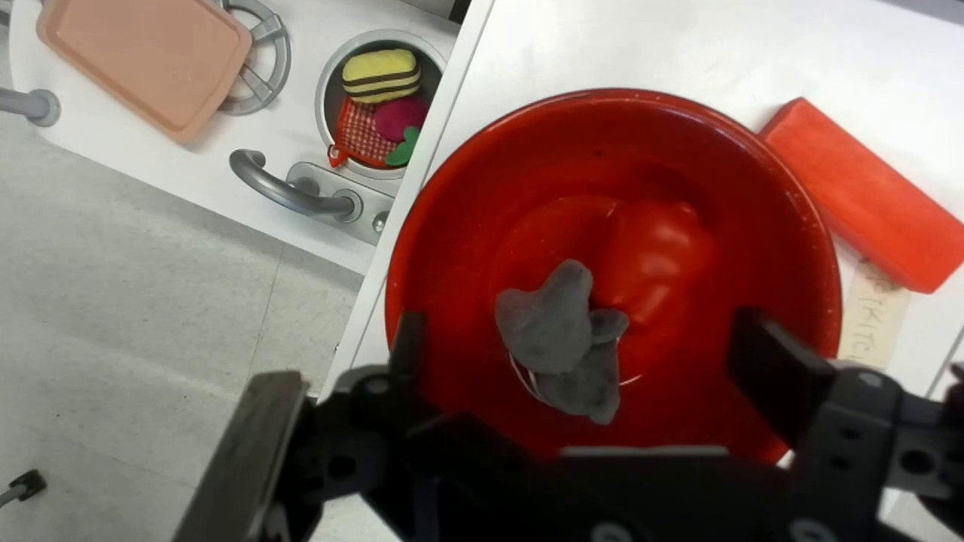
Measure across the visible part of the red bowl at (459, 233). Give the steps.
Actual size ≈ 15.2 cm
Opposite edges: (392, 263), (837, 281)
Size in the image = √((837 - 392)² + (281 - 263)²) = 445 px
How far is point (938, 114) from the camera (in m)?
0.234
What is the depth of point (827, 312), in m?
0.189
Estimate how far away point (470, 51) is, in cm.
24.2
